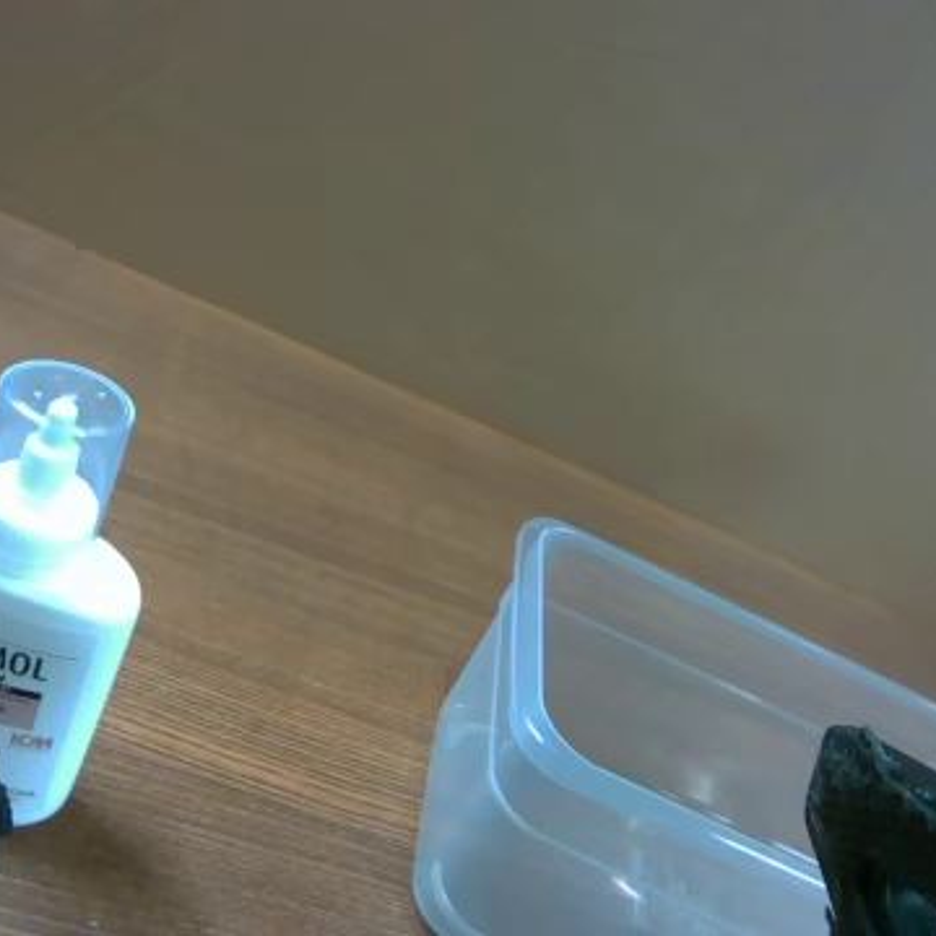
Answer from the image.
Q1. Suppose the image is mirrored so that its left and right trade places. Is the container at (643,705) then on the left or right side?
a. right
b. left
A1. b.

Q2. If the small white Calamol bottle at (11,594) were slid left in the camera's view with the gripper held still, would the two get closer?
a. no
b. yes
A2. a.

